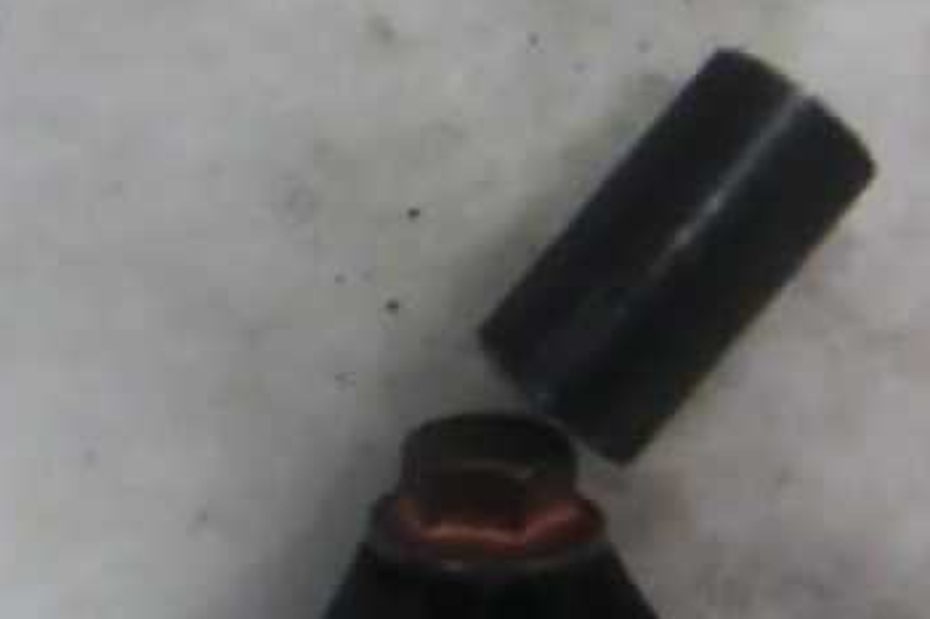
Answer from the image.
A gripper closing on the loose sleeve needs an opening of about 0.7 inches.
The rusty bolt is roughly 0.7 inches across.
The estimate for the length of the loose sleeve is 1.3 inches.
